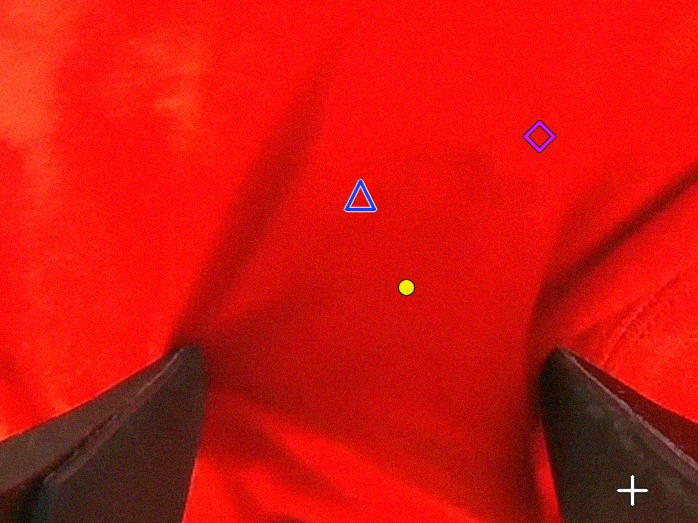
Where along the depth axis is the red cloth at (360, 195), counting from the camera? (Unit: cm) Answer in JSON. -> {"answer_cm": 13.2}
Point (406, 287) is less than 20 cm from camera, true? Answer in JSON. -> {"answer": true}
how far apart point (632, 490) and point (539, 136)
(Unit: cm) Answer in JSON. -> {"answer_cm": 6.1}
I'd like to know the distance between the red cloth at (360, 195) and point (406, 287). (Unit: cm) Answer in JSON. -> {"answer_cm": 2.0}
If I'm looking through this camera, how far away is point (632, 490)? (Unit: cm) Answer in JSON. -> {"answer_cm": 9.5}
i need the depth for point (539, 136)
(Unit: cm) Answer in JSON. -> {"answer_cm": 12.6}
